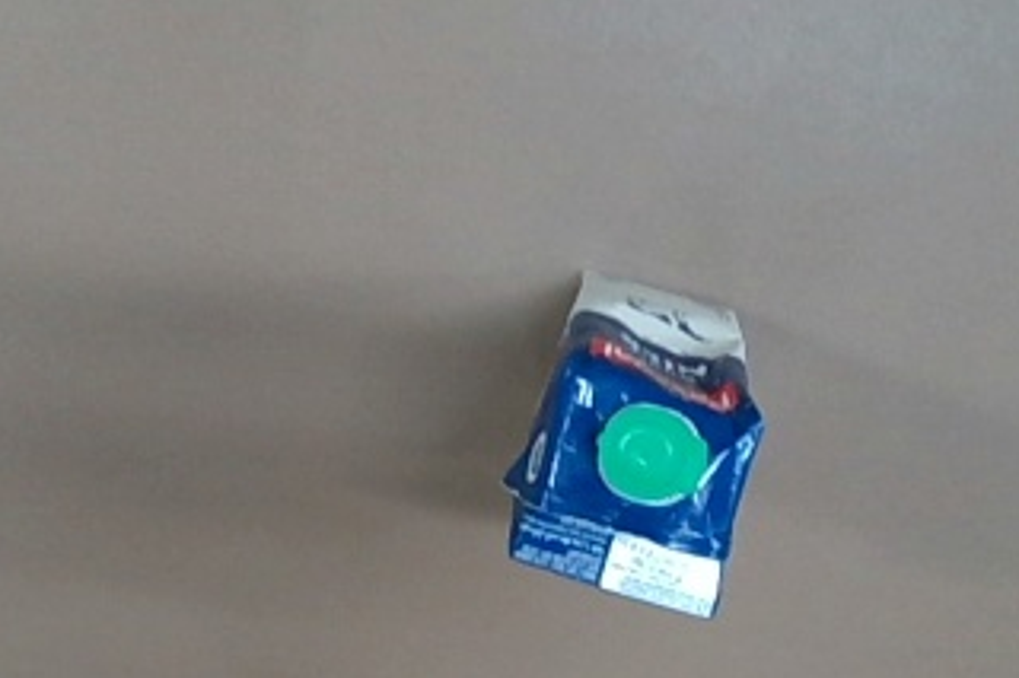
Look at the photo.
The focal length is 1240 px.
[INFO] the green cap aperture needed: 3.5 cm.
